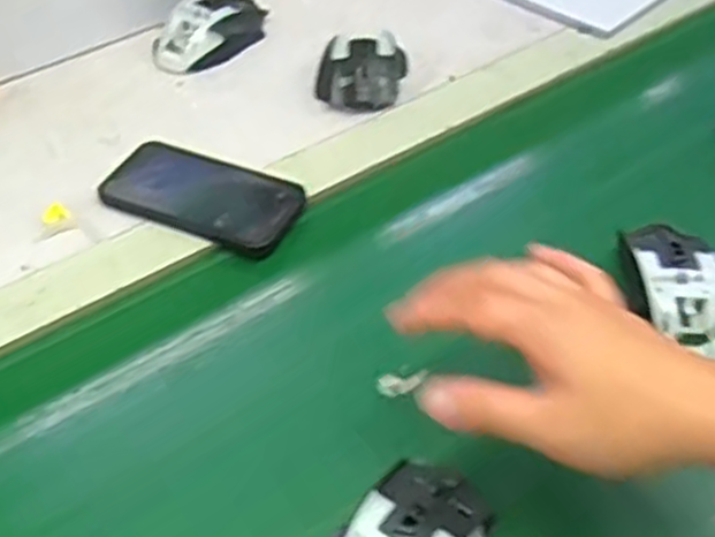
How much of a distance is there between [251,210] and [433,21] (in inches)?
12.03

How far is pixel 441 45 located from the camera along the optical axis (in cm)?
79.8

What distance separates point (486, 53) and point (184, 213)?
0.323 metres

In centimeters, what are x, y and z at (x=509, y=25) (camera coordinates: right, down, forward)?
(13.9, -22.3, 81.7)

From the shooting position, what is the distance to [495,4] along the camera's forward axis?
2.731 ft

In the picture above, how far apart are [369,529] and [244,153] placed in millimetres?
348

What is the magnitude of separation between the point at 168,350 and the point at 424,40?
390mm

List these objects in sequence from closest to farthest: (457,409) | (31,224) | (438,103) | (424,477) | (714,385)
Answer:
(714,385) < (457,409) < (424,477) < (31,224) < (438,103)

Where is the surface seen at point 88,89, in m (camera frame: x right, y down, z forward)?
(-0.229, -0.152, 0.747)

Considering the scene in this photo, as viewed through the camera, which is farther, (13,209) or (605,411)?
(13,209)

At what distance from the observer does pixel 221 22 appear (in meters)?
0.769

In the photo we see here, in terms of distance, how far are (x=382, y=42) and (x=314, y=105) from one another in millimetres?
77

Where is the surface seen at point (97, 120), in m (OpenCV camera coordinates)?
(-0.213, -0.121, 0.720)

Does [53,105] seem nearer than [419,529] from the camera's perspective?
No

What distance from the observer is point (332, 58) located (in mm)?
736

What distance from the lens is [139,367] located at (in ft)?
1.833

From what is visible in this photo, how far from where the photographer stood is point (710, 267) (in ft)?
1.883

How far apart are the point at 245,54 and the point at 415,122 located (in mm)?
167

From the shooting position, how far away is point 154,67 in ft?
2.508

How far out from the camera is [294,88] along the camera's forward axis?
75.0cm

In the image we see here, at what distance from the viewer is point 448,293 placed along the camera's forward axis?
468 mm

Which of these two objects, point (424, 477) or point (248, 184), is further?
point (248, 184)

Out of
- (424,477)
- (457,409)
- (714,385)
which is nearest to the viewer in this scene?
(714,385)
